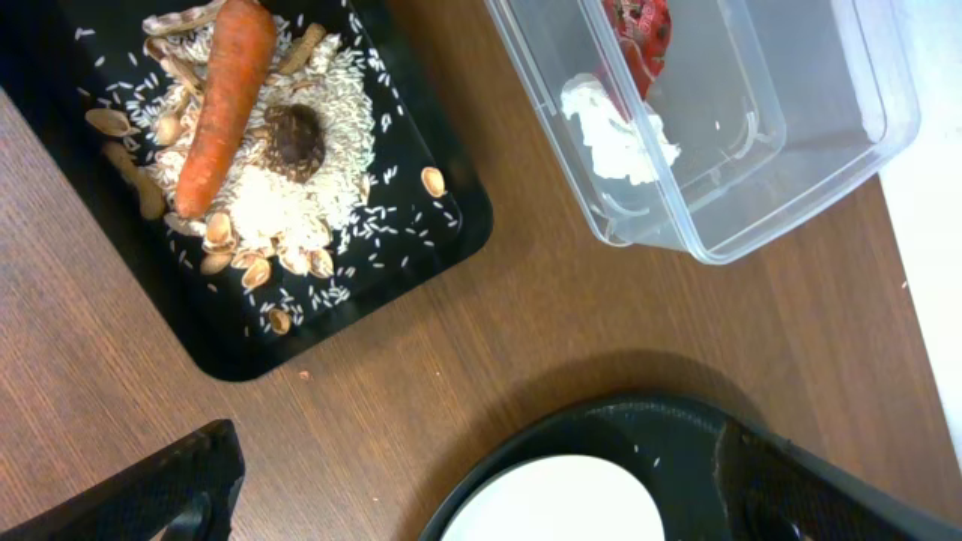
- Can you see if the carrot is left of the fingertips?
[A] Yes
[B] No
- A
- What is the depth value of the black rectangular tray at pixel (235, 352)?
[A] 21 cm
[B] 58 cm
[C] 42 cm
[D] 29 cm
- D
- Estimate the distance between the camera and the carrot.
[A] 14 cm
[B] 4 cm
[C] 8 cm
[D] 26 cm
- D
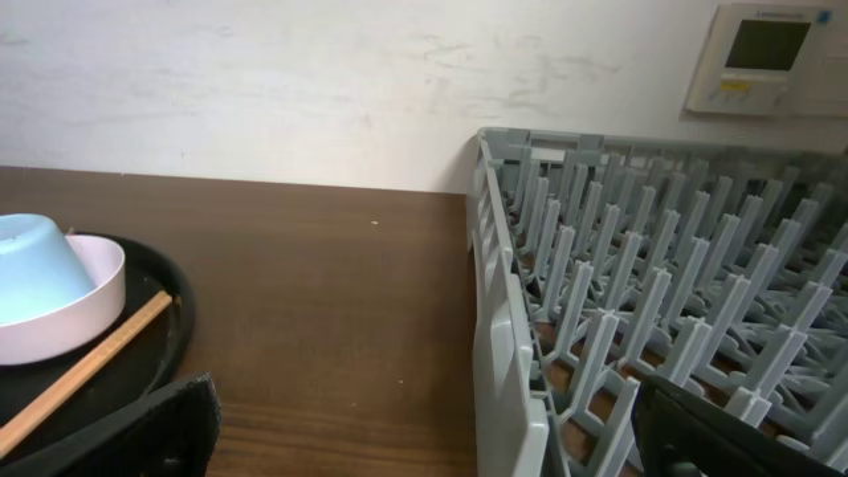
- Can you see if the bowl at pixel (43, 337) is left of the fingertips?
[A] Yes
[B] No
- A
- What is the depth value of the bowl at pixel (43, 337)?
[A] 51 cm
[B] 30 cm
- B
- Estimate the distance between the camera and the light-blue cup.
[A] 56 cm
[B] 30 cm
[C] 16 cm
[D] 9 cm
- B
